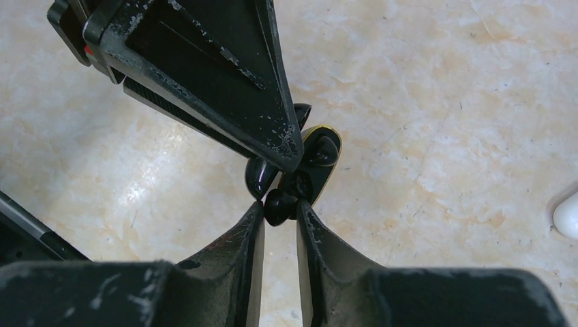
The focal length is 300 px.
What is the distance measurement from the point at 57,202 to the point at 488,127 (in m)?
0.467

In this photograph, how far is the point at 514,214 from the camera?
1.003 feet

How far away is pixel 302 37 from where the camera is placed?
0.328 meters

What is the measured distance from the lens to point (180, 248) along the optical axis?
0.991 ft

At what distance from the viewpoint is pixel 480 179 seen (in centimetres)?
31.0

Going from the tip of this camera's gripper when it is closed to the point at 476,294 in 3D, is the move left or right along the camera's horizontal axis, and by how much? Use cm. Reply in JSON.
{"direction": "right", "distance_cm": 2.5}

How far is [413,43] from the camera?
0.327 metres

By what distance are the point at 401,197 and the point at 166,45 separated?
0.273m

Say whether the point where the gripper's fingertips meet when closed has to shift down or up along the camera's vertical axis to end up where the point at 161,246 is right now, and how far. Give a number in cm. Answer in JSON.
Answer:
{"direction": "down", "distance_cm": 6.3}

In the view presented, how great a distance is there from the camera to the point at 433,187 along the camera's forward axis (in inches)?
12.16

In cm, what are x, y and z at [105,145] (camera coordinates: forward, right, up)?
(31.4, -19.7, 2.2)

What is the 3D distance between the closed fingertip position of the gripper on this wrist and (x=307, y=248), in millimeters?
59

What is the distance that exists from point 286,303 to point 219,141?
0.217 meters

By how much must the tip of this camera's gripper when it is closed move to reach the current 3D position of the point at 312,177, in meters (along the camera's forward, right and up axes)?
(0.000, 0.016, 0.014)

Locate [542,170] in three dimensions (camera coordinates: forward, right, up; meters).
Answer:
(0.311, 0.270, -0.006)

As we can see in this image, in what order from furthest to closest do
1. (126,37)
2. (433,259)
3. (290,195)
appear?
(433,259)
(290,195)
(126,37)

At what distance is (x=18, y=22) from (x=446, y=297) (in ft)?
1.550

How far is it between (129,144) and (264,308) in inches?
8.76

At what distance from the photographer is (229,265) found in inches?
2.78

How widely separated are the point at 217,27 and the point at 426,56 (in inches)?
11.48

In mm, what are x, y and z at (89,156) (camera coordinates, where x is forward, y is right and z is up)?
(313, -214, 10)

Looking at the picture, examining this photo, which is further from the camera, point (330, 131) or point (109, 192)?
point (109, 192)

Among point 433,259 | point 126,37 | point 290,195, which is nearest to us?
point 126,37

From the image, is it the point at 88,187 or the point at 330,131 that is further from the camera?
the point at 88,187

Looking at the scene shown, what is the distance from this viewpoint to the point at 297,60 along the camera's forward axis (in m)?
0.324

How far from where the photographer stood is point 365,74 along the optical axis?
32.3cm

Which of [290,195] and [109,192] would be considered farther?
[109,192]
